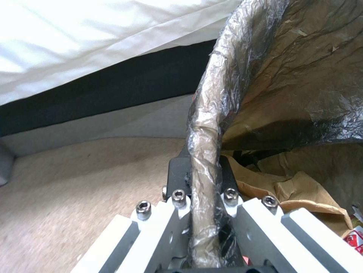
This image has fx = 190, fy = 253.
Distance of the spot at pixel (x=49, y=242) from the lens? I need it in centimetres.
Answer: 60.6 cm
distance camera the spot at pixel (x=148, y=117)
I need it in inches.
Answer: 29.3 in
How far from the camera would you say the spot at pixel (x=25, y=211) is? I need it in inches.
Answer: 26.6 in
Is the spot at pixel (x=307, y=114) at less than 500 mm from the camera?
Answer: yes
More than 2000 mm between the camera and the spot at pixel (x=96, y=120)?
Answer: no
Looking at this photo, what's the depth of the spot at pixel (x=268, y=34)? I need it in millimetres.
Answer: 129 mm
